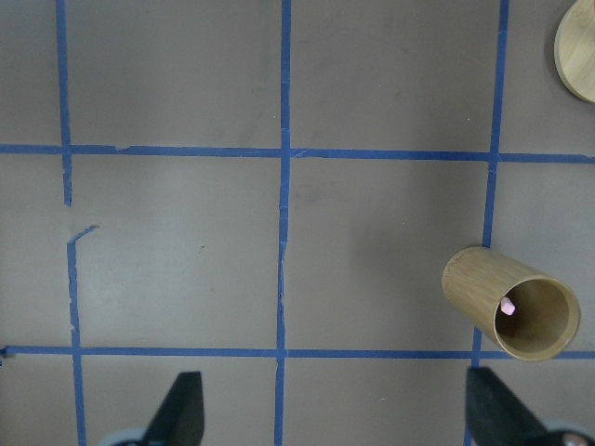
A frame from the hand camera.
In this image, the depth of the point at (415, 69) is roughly 18.6 inches.
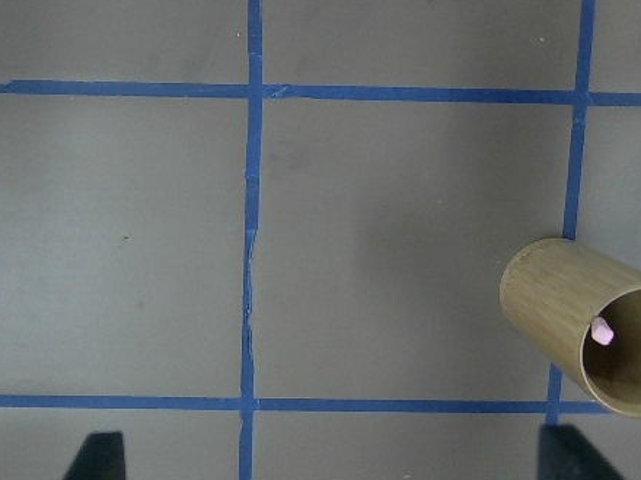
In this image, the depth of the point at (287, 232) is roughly 19.7 inches.
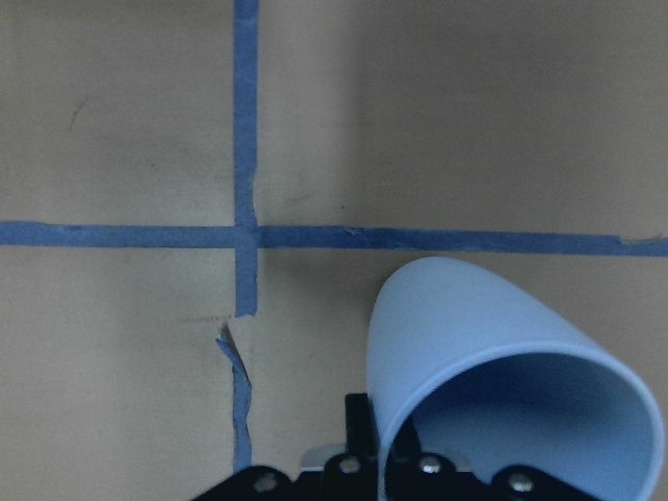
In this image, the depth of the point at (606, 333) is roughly 10.1 inches.
